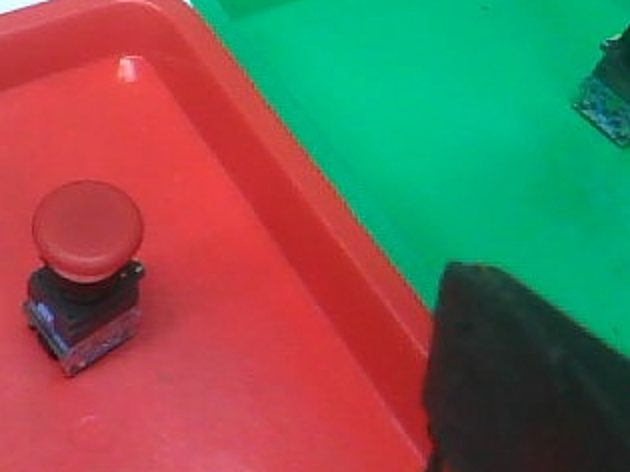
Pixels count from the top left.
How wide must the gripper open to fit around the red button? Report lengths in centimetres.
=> About 3.7 centimetres, judging by the image.
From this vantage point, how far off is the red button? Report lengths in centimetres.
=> I'd say 33.3 centimetres.
